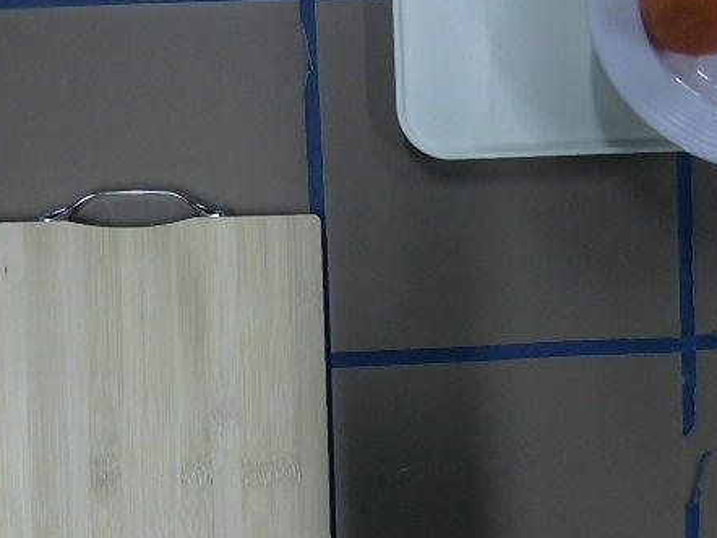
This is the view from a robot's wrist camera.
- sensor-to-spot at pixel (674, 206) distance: 504 millimetres.
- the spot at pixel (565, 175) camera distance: 499 millimetres.
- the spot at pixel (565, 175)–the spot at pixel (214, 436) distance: 281 millimetres.
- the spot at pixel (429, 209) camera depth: 492 millimetres.
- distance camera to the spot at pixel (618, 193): 501 millimetres.
